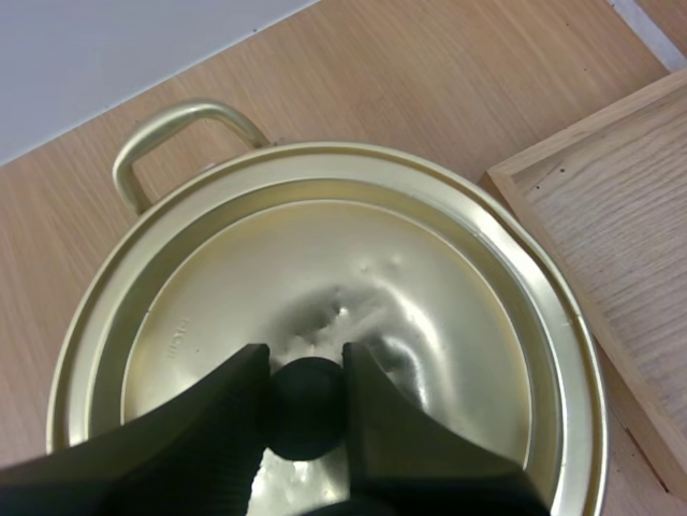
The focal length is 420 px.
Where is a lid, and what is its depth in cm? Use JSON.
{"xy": [304, 247], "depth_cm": 14.1}
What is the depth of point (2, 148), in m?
0.233
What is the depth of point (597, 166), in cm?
20.4
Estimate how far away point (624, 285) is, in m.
0.193
